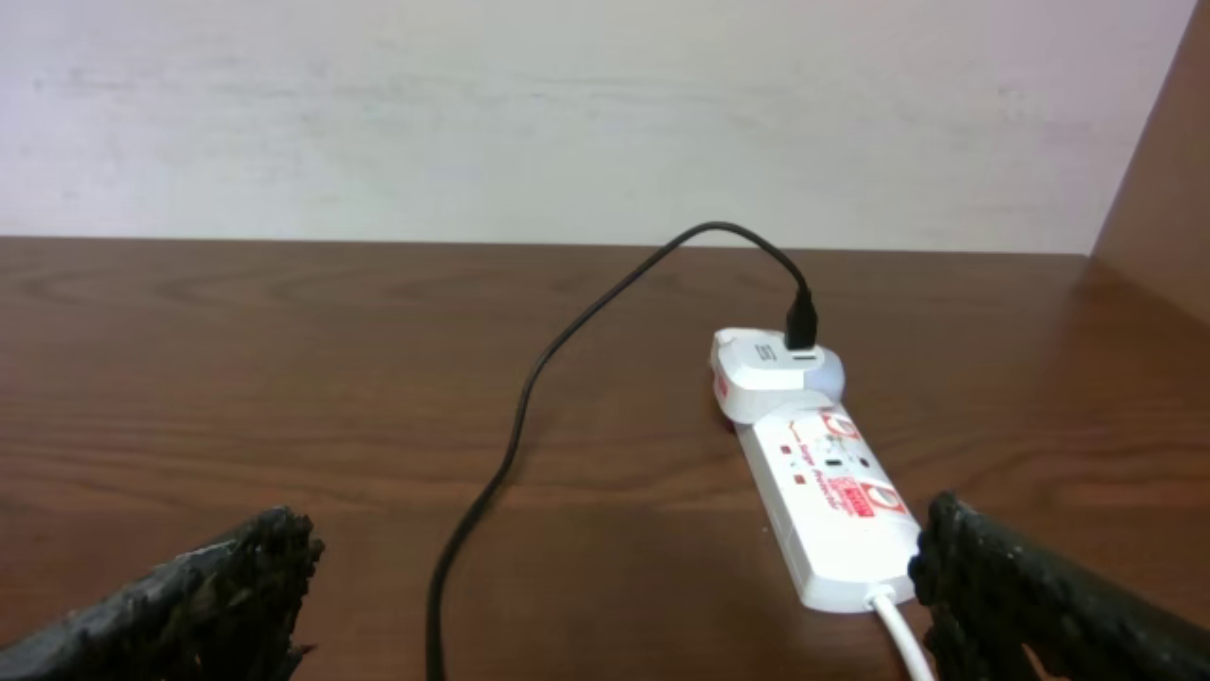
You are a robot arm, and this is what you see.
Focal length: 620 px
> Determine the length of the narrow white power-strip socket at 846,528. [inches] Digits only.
5.8
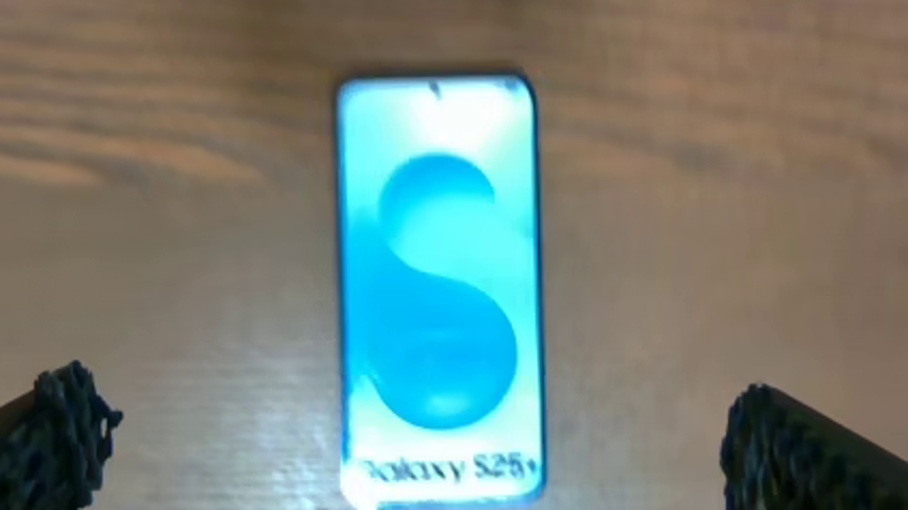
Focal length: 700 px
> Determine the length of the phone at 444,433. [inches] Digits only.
6.3
